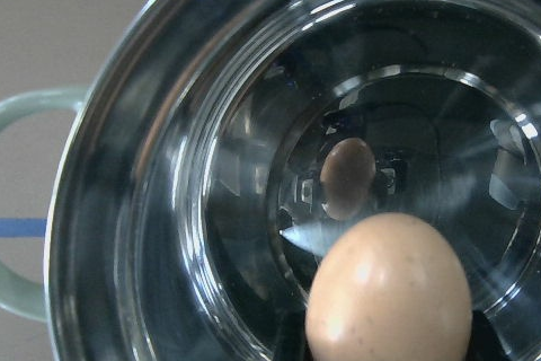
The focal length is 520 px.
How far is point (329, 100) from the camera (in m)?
0.229
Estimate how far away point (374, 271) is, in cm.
12.7
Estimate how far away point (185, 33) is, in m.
0.153
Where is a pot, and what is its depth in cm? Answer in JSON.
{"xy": [500, 34], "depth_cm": 21.5}
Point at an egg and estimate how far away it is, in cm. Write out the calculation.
Pixel: (388, 327)
Edges: (307, 318), (470, 318)
Apparent size = 470 - 307 = 163 px
Physical size ≈ 4.2 cm
Depth = focal length × physical size / apparent size = 520 × 4.2 / 163 = 13.4 cm
